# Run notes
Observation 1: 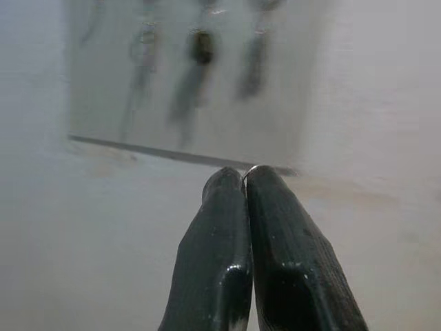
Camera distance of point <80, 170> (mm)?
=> 387
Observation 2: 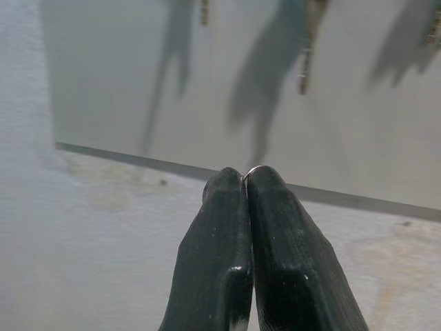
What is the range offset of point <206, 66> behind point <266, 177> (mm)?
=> 85
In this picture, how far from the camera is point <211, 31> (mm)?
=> 161
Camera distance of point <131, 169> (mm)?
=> 212
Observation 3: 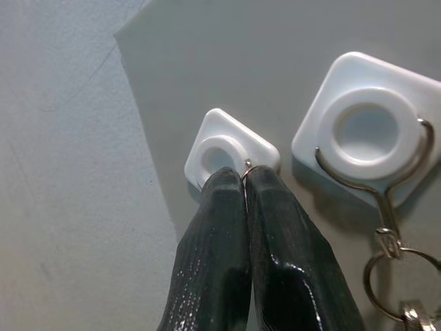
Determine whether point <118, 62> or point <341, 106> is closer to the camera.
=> point <341, 106>
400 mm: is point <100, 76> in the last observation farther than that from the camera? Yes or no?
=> No.
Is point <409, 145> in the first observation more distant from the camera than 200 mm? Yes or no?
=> Yes.
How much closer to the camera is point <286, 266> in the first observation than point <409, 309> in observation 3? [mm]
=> 28
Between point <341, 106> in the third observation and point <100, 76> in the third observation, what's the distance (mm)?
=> 149
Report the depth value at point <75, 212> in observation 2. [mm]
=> 240
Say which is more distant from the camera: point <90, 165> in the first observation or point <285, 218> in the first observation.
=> point <90, 165> in the first observation
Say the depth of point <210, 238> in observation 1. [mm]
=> 62
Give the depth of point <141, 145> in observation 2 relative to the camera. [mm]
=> 201
